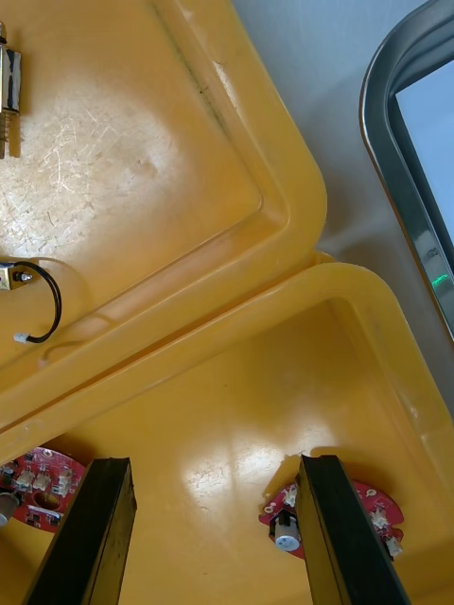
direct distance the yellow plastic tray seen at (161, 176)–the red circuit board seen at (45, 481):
21.3 cm
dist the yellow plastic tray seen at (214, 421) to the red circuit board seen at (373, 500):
11.4 cm
